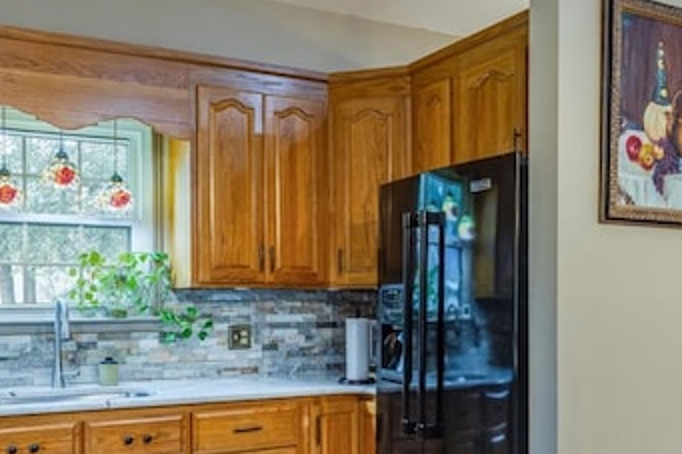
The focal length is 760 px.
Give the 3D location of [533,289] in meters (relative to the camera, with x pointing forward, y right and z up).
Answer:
(2.38, 0.58, -0.19)

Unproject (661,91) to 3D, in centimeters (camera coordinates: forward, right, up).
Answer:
(257, 102, 43)

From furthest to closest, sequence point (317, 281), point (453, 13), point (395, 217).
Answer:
point (453, 13) > point (317, 281) > point (395, 217)

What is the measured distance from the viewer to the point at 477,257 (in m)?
2.55

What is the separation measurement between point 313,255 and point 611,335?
61.8 inches

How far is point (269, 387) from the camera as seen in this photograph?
3.32 m

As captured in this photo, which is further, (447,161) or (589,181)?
(447,161)

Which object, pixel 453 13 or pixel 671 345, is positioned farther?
pixel 453 13

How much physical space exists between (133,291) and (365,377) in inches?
46.1

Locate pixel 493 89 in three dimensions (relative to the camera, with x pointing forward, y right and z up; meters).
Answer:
(3.22, 0.61, 0.56)

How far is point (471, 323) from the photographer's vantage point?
2.55 m

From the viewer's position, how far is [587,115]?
2.41m

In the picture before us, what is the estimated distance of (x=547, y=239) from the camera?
2350mm

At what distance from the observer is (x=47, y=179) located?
332 centimetres

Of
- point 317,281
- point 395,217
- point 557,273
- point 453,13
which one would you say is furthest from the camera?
point 453,13

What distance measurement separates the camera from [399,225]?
3004 millimetres

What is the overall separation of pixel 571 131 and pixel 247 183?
1587mm

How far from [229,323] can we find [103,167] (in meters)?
0.98

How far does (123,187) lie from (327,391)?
1333mm

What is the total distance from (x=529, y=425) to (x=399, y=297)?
79 cm

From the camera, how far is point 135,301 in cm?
344

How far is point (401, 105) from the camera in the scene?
373 cm

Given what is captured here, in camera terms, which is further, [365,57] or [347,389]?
[365,57]
